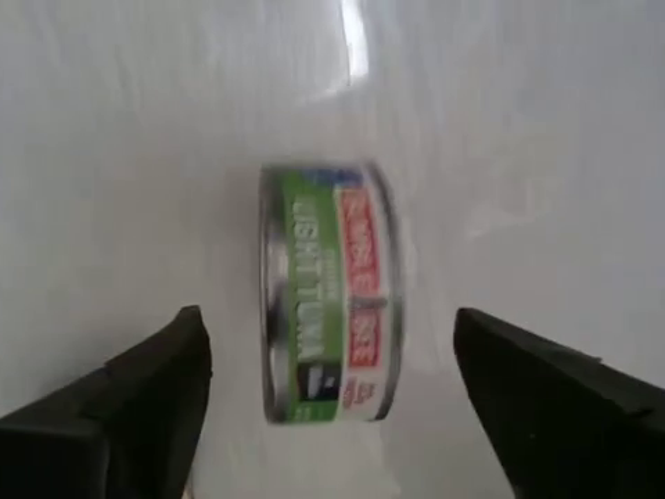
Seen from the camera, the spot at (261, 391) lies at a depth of 0.206m.
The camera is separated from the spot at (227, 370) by 0.201m.
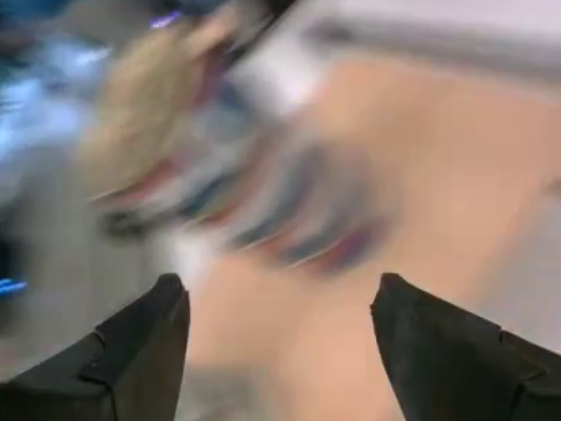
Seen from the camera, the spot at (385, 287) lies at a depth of 0.101m.
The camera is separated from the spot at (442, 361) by 0.077m.
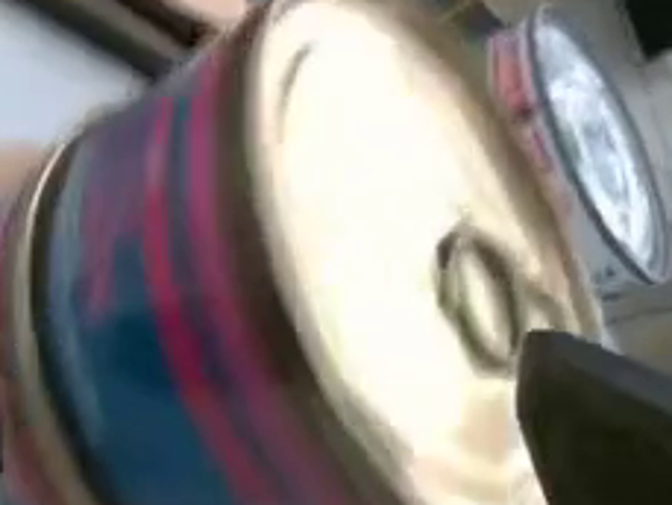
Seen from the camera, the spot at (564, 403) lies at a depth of 0.104m.
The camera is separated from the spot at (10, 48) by 0.589m.
